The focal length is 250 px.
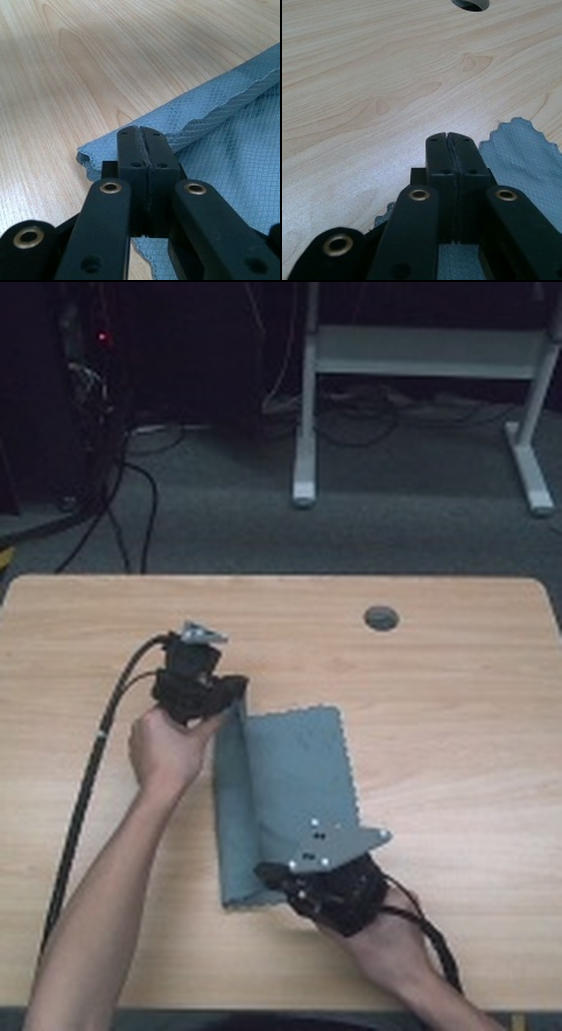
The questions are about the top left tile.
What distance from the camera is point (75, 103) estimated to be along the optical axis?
19.5 cm

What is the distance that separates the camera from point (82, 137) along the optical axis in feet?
0.58

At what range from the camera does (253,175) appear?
0.534 feet

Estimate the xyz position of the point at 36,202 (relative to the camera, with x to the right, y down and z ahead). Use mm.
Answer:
(-62, 37, 146)

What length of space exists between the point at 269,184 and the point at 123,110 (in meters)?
0.11

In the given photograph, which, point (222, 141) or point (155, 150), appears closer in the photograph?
point (155, 150)

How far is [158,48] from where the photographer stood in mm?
240

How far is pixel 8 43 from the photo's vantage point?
237 millimetres

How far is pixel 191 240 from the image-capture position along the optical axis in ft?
0.21

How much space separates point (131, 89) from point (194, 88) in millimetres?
49

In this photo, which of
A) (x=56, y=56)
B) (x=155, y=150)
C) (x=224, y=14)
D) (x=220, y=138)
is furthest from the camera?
(x=224, y=14)

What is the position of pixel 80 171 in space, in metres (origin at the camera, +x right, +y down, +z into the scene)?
(-0.039, 0.021, 0.159)

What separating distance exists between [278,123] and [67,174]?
6.02 inches

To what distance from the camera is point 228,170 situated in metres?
0.17

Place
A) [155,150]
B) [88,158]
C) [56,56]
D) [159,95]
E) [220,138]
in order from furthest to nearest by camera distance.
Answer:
[56,56] > [159,95] > [220,138] > [88,158] > [155,150]

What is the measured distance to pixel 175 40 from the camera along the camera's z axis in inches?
9.79

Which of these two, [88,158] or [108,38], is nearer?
[88,158]

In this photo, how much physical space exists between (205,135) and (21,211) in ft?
0.42

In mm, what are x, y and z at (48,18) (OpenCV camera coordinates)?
(-99, -132, 266)

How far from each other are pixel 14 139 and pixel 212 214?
0.499ft

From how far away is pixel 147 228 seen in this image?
0.08 meters

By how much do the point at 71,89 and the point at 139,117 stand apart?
0.06m

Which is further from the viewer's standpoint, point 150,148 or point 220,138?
point 220,138
